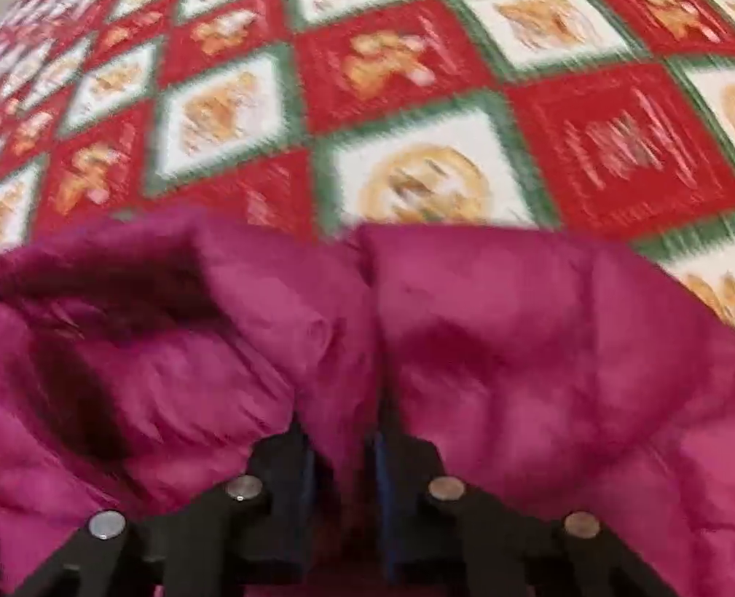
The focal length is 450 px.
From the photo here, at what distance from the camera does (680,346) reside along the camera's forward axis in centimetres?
11.3

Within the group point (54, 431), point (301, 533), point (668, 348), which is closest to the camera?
point (301, 533)

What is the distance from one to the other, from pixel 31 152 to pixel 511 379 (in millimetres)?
376

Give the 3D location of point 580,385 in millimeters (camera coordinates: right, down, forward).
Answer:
(64, 26, 122)

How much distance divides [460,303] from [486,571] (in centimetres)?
8.7

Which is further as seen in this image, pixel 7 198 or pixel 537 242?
pixel 7 198

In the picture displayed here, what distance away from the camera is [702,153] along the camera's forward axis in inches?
6.20

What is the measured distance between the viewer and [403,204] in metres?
0.182

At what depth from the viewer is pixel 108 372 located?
14.4 centimetres

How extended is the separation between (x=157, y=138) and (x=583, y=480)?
0.886ft

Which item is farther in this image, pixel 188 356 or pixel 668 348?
pixel 188 356

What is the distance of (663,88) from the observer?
17.4 cm

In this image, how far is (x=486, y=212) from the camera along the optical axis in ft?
0.565

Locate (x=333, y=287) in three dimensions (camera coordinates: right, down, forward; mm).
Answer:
(-9, -3, 117)

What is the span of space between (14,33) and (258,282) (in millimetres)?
833

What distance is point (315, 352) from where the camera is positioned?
10.3 centimetres

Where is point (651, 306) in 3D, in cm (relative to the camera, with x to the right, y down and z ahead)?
(8.9, 0.3, 12.0)

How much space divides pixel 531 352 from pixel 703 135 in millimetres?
151

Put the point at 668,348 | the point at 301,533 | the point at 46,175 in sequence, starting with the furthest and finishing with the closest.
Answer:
the point at 46,175 → the point at 668,348 → the point at 301,533

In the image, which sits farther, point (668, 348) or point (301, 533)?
point (668, 348)

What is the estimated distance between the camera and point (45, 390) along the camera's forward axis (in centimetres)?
13.5

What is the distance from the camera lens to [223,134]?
0.730ft

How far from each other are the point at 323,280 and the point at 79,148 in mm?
255
